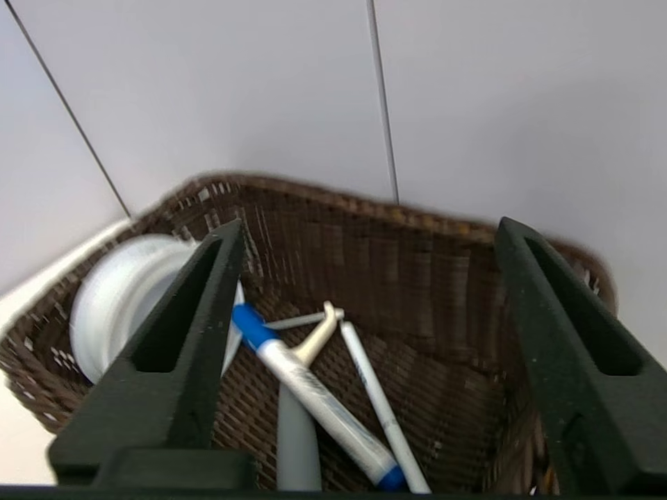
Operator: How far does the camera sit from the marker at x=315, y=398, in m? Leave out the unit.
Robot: 0.313
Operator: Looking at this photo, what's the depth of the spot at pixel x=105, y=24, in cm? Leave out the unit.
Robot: 38.0
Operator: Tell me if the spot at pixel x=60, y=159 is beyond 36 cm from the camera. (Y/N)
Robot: Y
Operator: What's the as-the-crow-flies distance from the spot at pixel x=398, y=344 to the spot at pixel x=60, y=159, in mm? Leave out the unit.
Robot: 443
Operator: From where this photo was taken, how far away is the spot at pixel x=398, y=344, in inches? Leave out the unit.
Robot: 14.4
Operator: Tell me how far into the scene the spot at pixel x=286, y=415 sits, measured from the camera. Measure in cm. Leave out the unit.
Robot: 31.4
